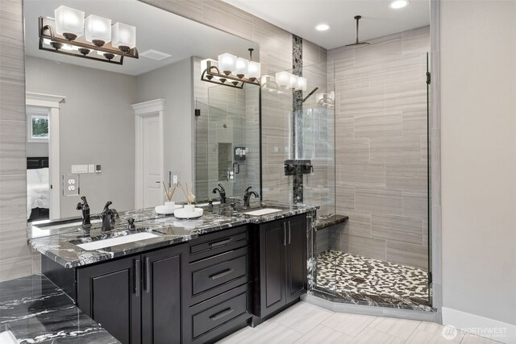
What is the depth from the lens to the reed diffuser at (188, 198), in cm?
297.3
